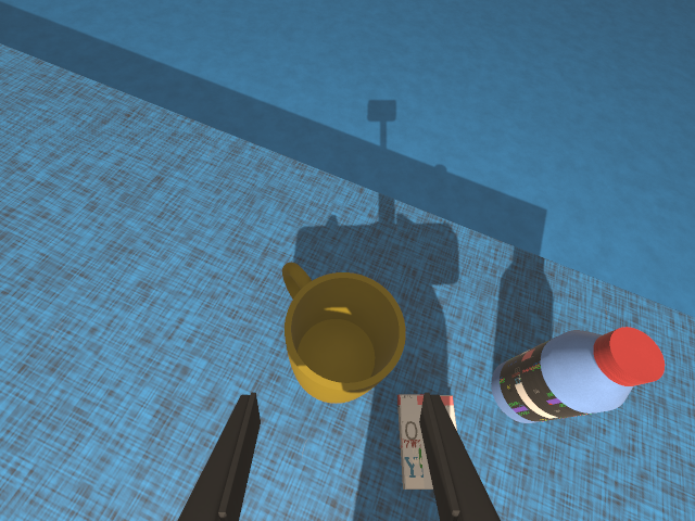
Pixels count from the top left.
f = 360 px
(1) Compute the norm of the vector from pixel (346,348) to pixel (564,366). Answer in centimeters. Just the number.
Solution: 15.5
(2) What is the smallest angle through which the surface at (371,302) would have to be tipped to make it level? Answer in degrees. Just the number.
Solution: 89
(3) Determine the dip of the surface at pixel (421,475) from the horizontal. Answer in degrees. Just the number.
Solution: 0
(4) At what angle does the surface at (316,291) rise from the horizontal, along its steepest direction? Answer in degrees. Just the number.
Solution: 89
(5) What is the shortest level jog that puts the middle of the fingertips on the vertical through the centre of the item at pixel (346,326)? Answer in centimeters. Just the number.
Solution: 6.0
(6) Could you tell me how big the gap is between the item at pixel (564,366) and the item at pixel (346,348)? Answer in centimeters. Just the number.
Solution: 9.2
